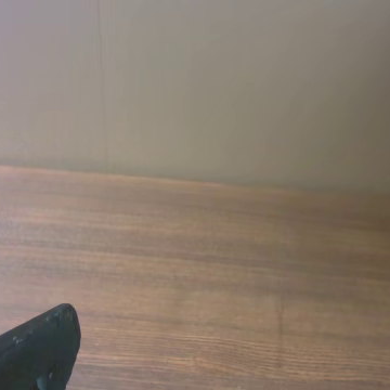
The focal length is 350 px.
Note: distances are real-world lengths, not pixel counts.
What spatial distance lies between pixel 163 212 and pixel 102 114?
22.1 centimetres

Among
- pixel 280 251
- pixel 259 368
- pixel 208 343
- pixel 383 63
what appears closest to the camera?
pixel 259 368

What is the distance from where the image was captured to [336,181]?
24.47 inches

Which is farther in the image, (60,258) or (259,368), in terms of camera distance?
(60,258)

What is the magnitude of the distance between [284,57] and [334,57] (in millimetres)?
80

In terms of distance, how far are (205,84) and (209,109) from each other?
0.135 ft

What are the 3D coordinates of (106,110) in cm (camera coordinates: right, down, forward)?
(-14.6, -14.2, 62.5)

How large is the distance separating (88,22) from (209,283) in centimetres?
44.1

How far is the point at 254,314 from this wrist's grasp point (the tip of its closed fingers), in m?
0.27

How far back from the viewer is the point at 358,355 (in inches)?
11.69

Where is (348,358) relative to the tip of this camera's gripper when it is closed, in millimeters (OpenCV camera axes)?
(121, 112, 200)

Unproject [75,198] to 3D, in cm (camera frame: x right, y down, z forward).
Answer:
(-17.8, 0.6, 56.9)

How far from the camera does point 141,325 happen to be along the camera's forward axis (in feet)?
1.11

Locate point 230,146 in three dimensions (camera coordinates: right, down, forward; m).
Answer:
(0.064, -0.085, 0.622)

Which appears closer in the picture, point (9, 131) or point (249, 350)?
point (249, 350)

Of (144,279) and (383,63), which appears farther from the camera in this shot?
(383,63)

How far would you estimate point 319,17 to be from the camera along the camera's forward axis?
0.51 metres

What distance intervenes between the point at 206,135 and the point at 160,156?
9.2 cm

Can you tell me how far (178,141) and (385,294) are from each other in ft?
1.35

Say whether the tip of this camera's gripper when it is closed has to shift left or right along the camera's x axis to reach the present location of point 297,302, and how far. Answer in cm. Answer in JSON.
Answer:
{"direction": "right", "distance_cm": 9.3}

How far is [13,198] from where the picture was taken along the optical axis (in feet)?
1.85

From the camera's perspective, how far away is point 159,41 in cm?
56.4

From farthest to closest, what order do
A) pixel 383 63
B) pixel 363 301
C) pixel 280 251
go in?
1. pixel 383 63
2. pixel 280 251
3. pixel 363 301

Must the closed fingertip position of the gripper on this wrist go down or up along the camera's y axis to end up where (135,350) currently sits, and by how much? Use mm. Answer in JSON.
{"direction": "down", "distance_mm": 99}

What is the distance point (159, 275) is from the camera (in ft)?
1.32

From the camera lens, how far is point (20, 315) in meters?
0.35

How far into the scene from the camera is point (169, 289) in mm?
381
